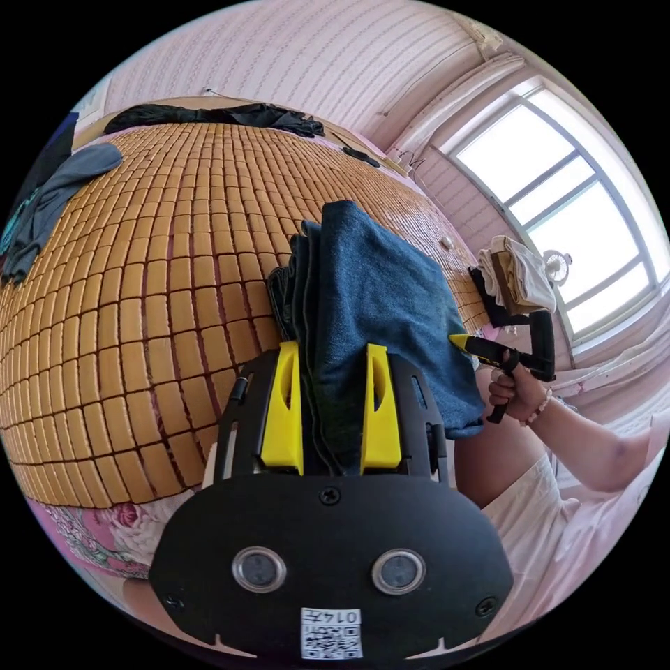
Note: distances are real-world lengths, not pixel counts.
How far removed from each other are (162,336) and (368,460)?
0.594ft

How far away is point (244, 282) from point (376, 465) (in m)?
0.20

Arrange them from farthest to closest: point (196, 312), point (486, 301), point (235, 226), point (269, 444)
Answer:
point (486, 301), point (235, 226), point (196, 312), point (269, 444)

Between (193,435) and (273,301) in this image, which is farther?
(273,301)

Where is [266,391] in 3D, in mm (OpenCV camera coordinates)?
(-32, 22, 83)

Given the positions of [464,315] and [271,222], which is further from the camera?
[464,315]

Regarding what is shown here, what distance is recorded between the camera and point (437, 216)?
906 mm

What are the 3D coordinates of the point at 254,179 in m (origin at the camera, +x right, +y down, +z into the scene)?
(-0.154, -0.299, 0.268)

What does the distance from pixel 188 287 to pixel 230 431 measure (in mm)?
161

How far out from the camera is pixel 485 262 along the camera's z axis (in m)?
0.62

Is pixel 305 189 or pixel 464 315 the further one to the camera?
pixel 464 315

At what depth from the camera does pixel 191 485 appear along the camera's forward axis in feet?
0.33

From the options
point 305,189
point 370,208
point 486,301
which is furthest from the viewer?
point 486,301

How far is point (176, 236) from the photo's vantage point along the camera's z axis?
0.530 ft

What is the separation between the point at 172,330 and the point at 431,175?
88.01 inches

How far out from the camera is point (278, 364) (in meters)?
0.10

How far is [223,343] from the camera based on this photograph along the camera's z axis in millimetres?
157

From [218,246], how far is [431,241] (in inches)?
25.99

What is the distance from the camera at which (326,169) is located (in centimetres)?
42.6

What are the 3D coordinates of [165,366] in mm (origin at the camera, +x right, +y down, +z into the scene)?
(-141, 20, 123)

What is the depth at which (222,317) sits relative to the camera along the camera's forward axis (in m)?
0.17

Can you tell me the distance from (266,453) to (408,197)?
1057mm

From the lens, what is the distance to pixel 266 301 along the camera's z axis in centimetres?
19.4
